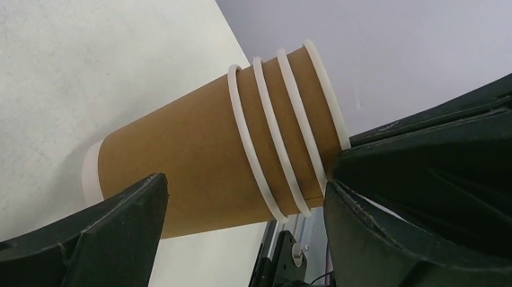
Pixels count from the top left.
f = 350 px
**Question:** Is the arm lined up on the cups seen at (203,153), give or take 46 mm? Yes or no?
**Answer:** Yes

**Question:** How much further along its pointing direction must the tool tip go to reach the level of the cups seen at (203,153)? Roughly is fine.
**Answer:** About 15 mm

